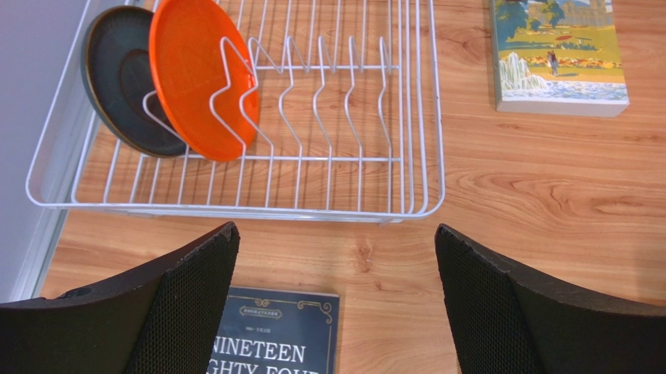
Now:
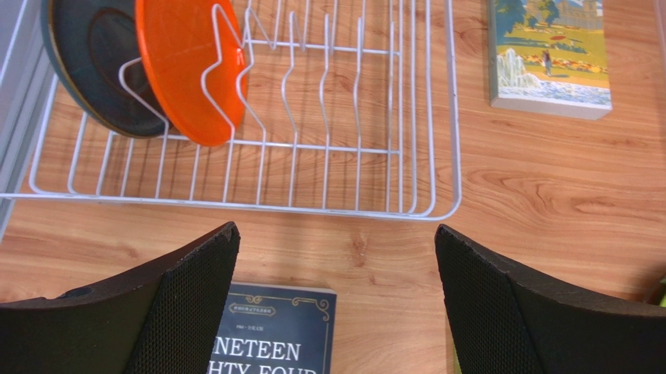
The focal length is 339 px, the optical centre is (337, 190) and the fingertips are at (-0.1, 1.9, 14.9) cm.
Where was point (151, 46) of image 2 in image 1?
[163, 75]
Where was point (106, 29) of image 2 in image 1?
[136, 67]
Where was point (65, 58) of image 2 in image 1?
[98, 92]
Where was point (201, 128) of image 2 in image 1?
[214, 145]
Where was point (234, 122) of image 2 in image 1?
[245, 140]
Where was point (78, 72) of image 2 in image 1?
[112, 105]
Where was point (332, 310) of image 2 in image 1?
[335, 313]
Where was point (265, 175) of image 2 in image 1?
[275, 187]
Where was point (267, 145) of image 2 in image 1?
[275, 159]
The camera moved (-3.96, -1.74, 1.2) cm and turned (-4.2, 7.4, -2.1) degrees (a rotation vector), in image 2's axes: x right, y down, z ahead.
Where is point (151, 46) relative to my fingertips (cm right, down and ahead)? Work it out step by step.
Match in image 1: (163, 75)
Lens distortion: small
Corrected for the turn = (163, 75) rotated by (4.2, -7.4, 2.1) degrees = (102, 28)
Disparity in x = 102 - 151 = -49 px
Pixels from centre = 102 - 337 = -235 px
Depth = (focal length × move right - pixels from centre × move ahead) / disparity = (339 × (-3.96) - (-235) × 1.2) / (-49) = (-1342.44 - (-282)) / (-49) = -1060.44 / (-49) = 21.6 cm
Right of the camera ≈ -12.0 cm
Down from the camera ≈ -9.3 cm
From the fingertips = (right, down, depth) - fingertips = (-12.0, -9.3, 21.6) - (-0.1, 1.9, 14.9) = (-11.9, -11.2, 6.7) cm
Would closing now pinch that exact spot? no
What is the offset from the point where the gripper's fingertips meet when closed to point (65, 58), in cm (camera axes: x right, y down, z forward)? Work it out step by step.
Match in image 1: (98, 92)
Lens distortion: small
Corrected for the turn = (98, 92) rotated by (4.2, -7.4, 2.1) degrees = (22, 41)
Disparity in x = 22 - 65 = -43 px
Pixels from centre = 22 - 337 = -315 px
Depth = (focal length × move right - pixels from centre × move ahead) / disparity = (339 × (-3.96) - (-315) × 1.2) / (-43) = (-1342.44 - (-378)) / (-43) = -964.44 / (-43) = 22.4 cm
Right of the camera ≈ -18.3 cm
Down from the camera ≈ -8.9 cm
From the fingertips = (right, down, depth) - fingertips = (-18.3, -8.9, 22.4) - (-0.1, 1.9, 14.9) = (-18.2, -10.8, 7.5) cm
Would closing now pinch that exact spot? no
